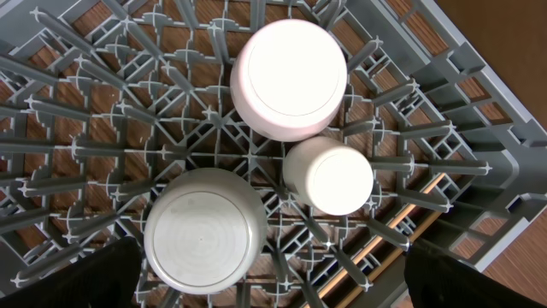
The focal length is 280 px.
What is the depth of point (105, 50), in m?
0.304
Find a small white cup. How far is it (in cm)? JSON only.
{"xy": [327, 170], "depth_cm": 22.4}
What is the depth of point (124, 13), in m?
0.296
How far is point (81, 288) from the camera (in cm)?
6.7
